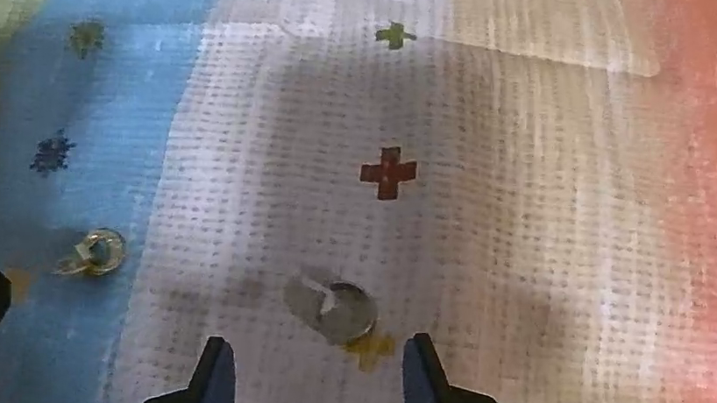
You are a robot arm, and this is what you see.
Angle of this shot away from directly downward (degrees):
24
